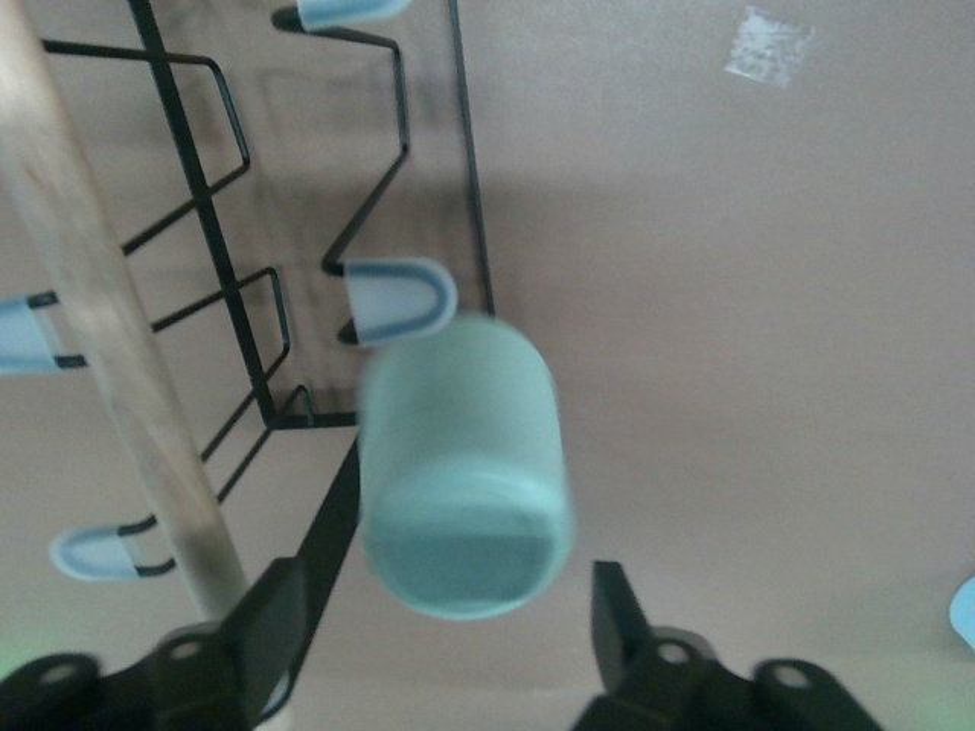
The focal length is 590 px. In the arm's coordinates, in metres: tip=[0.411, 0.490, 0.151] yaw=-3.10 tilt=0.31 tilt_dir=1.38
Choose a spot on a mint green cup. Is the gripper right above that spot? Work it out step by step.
Mint green cup: at (460, 465)
Where the gripper would land: (456, 554)
Error right in the picture ~ 0.001 m
Error up in the picture ~ 0.028 m
Picture right, in the arm's axes = (cos(yaw), sin(yaw)) = (cos(-3.10), sin(-3.10)) = (-0.999, -0.042)
Picture up, in the arm's axes = (-sin(yaw), cos(yaw)) = (0.042, -0.999)
Move = error right * picture right + error up * picture up = 0.001 * (-0.999, -0.042) + 0.028 * (0.042, -0.999) = (0.000, -0.028) m
New position = tip + move = (0.411, 0.490) + (0.000, -0.028) = (0.411, 0.462) m
Length of the move = sqrt(0.000**2 + (-0.028)**2) = 0.028 m
Lined up (within 0.02 m)? 0.028 >= 0.02, so no
